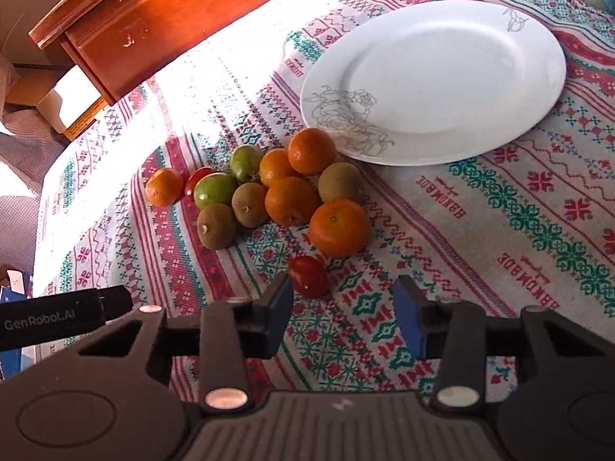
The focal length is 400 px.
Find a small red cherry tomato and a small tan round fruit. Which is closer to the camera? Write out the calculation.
Small red cherry tomato: at (307, 273), depth ≈ 20.3 cm
Small tan round fruit: at (216, 222), depth ≈ 23.9 cm
Compare the depths: 20.3 < 23.9
Answer: small red cherry tomato
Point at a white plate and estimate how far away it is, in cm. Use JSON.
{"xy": [442, 82], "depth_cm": 27.5}
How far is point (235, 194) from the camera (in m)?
0.249
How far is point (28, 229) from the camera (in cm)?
49.1
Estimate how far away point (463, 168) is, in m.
0.223
